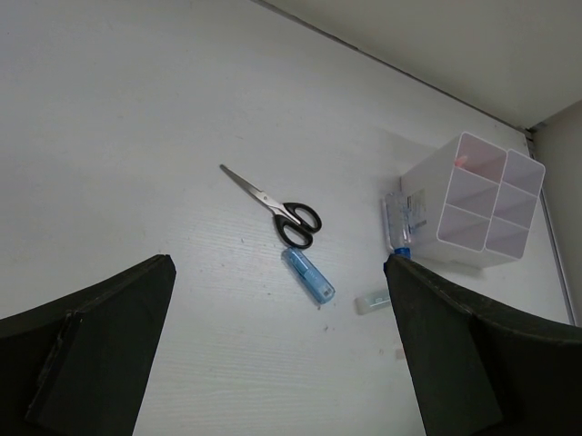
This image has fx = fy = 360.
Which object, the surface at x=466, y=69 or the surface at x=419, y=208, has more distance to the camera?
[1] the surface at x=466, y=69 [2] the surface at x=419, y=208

1

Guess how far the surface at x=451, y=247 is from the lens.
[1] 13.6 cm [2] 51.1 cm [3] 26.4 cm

2

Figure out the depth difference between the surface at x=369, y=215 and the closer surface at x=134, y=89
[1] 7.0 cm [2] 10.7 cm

2

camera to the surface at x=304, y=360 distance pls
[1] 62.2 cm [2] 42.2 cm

2

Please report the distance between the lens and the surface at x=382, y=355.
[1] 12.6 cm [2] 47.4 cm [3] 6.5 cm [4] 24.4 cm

2

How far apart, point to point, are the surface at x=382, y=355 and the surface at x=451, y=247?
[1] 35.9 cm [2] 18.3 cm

2

